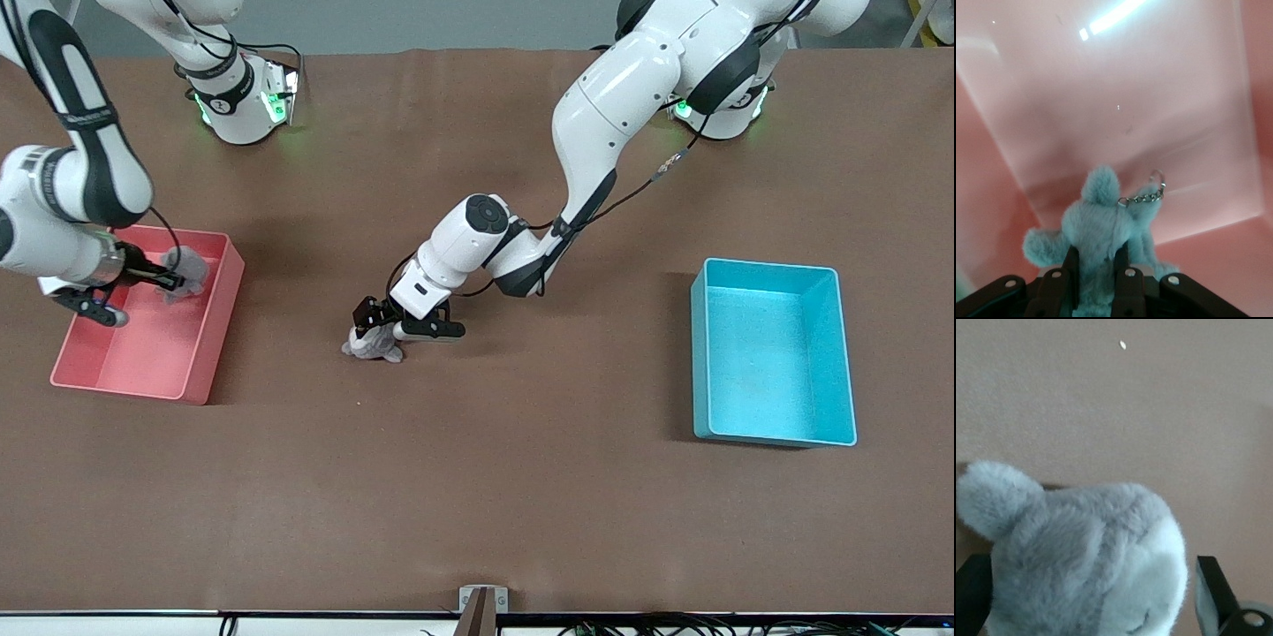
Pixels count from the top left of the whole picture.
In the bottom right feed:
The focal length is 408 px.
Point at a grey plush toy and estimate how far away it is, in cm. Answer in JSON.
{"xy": [1084, 564], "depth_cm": 13.9}
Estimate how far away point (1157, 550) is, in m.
0.150
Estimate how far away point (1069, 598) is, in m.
0.136
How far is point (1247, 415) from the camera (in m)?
0.294
